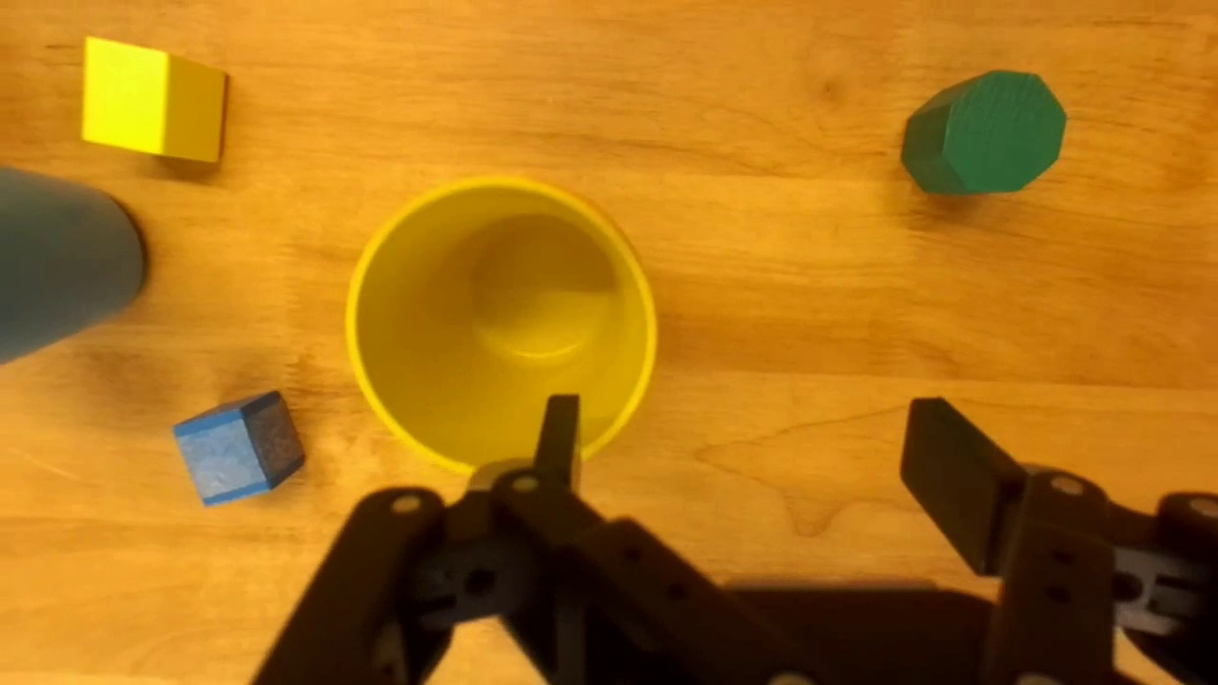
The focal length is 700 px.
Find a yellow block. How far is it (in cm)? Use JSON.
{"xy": [154, 93], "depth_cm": 23.8}
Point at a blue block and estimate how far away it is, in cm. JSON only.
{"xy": [239, 443], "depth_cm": 26.3}
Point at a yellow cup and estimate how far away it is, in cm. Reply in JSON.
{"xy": [500, 307], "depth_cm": 27.7}
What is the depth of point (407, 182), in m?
0.271
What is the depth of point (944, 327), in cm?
27.7
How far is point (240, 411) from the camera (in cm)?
26.2
